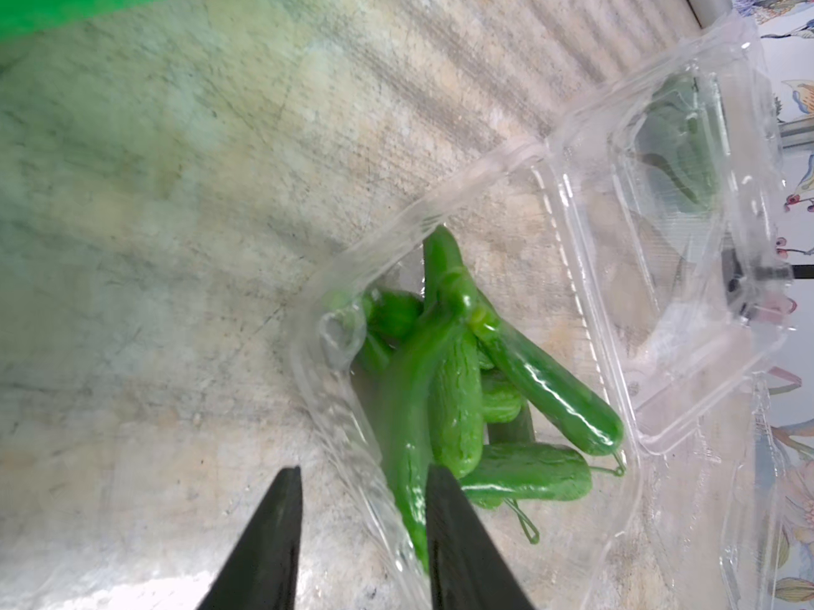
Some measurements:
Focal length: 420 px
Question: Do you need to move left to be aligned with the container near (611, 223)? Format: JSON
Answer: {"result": false}

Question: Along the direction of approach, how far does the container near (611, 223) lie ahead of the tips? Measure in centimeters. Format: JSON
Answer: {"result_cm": 23.5}

